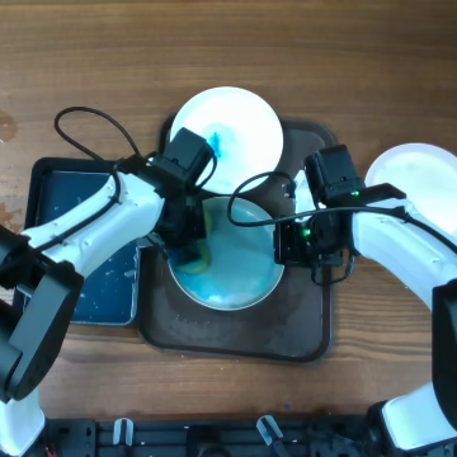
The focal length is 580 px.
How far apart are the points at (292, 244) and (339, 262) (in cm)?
7.6
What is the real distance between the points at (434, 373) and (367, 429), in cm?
24.6
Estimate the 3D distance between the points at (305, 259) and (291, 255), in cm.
2.2
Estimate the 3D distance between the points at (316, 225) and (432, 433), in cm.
29.9
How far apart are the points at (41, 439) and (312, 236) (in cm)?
43.2
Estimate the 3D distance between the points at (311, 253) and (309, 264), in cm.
2.9
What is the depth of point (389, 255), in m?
0.59
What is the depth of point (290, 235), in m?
0.82
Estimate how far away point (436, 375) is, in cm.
49.7
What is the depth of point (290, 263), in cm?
81.5
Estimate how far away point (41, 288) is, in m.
0.46
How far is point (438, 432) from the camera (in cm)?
56.8
